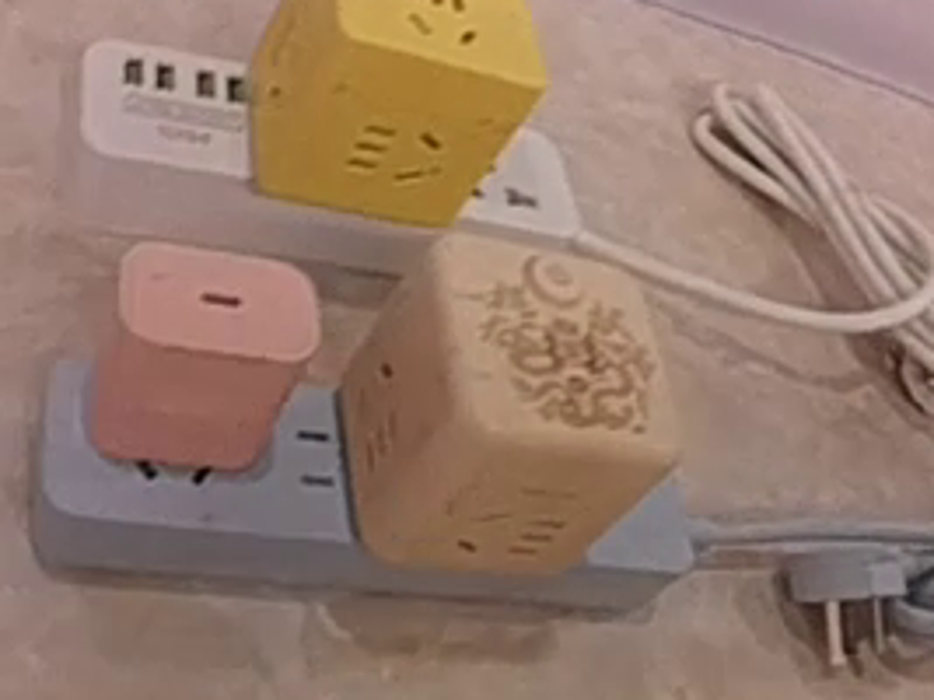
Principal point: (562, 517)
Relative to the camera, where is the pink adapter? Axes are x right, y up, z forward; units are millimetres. (-71, 33, 236)
